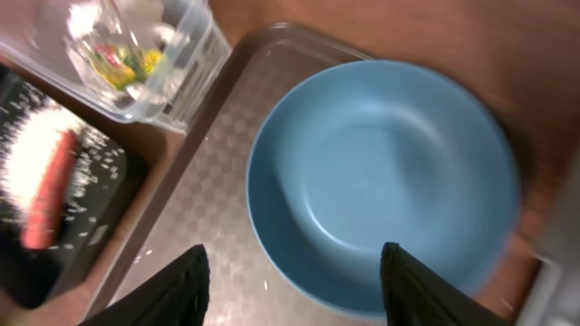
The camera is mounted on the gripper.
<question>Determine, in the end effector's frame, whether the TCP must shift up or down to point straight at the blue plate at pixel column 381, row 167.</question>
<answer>Go down.</answer>
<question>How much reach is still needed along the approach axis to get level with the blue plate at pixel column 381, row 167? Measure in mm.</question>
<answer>The blue plate is 176 mm ahead.</answer>
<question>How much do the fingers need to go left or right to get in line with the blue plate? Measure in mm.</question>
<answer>87 mm to the right, more or less.</answer>
